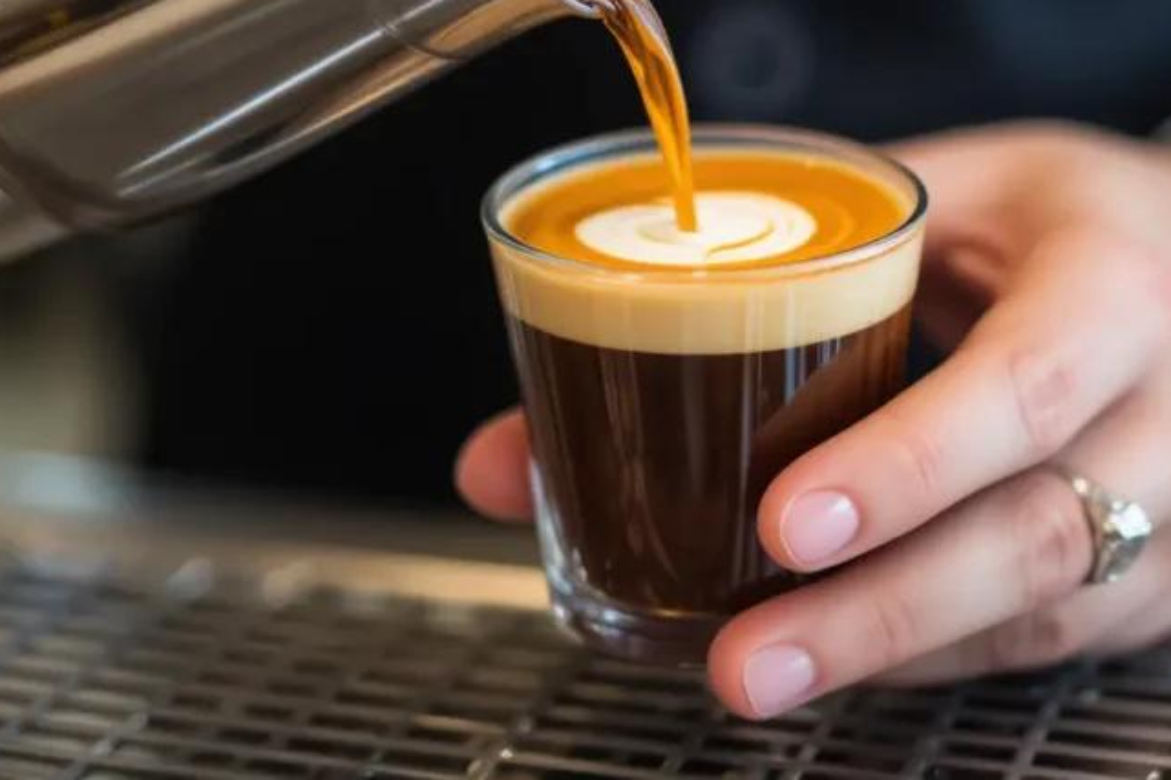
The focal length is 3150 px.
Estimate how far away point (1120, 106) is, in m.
0.711
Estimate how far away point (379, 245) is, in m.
0.757
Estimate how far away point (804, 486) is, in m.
0.473
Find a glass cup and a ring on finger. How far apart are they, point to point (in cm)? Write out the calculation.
Glass cup: pixel (685, 395), depth ~ 47.8 cm
Ring on finger: pixel (1109, 528), depth ~ 50.3 cm
Offset across the image ~ 7.2 cm
Depth offset = 50.3 - 47.8 = 2.5 cm
Straight-line distance = sqrt(offset across the image**2 + depth offset**2) = sqrt(7.2**2 + 2.5**2) = 7.6 cm
